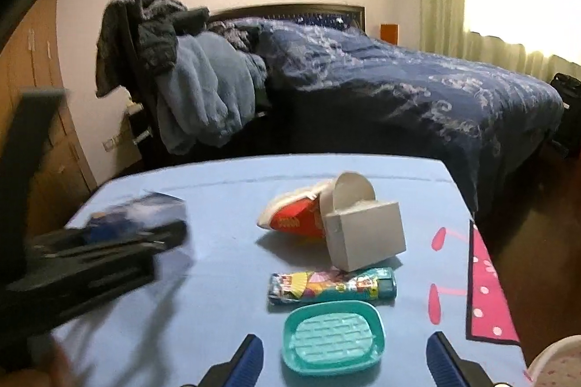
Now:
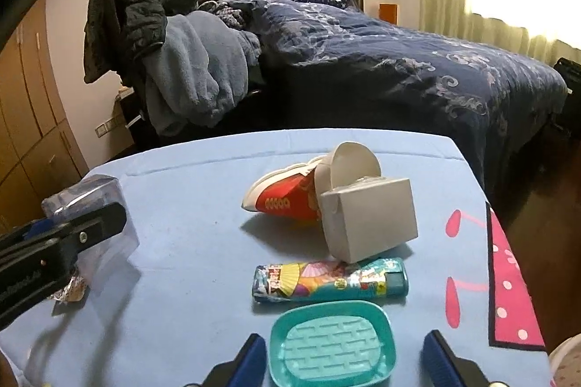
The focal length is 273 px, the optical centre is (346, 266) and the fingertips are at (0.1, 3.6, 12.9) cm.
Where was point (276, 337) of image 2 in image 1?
[287, 330]
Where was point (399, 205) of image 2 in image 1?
[389, 224]
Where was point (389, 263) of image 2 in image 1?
[381, 272]
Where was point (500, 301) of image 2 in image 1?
[477, 303]
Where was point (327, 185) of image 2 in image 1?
[330, 208]
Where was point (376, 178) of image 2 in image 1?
[371, 202]
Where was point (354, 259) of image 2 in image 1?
[352, 269]
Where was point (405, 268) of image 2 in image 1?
[394, 276]
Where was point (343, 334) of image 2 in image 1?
[342, 327]
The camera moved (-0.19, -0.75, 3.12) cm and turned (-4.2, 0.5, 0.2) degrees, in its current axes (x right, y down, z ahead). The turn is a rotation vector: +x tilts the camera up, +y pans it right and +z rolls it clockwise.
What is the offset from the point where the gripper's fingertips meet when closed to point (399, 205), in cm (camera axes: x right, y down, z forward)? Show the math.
Match in image 1: (389, 224)
Lens distortion: small
Without the rotation = (389, 224) rotated by (4.2, -0.5, -0.2) degrees = (387, 203)
Disparity in x = 387 - 399 = -12 px
Pixels from centre = 387 - 346 = 41 px
Depth = (focal length * move right - pixels from centre * move ahead) / disparity = (273 * (-0.19) - 41 * 3.12) / (-12) = (-51.87 - 127.92) / (-12) = -179.79 / (-12) = 15.0 cm
Right of the camera ~ 3.0 cm
Down from the camera ~ -3.5 cm
Offset = (right, down, depth) - fingertips = (3.0, -3.5, 15.0) - (0.1, 3.6, 12.9) = (2.9, -7.1, 2.1) cm
If I closed now, would that point be between the fingertips? no
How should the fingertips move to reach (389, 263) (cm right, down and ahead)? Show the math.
Match in image 1: (381, 272)
Lens distortion: small
Without the rotation = (381, 272) rotated by (4.2, -0.5, -0.2) degrees = (379, 252)
Disparity in y = 252 - 263 = -11 px
Pixels from centre = 252 - 266 = -14 px
Depth = (focal length * move down - pixels from centre * move ahead) / disparity = (273 * (-0.75) - (-14) * 3.12) / (-11) = (-204.75 - (-43.68)) / (-11) = -161.07 / (-11) = 14.6 cm
Right of the camera = (x - centre x) * depth / focal length = (389 - 346) * 14.6 / 273 = 2.3 cm
Down from the camera = (y - centre y) * depth / focal length = (263 - 266) * 14.6 / 273 = -0.2 cm
Offset = (right, down, depth) - fingertips = (2.3, -0.2, 14.6) - (0.1, 3.6, 12.9) = (2.2, -3.8, 1.7) cm
If I closed now, would that point be between the fingertips? no
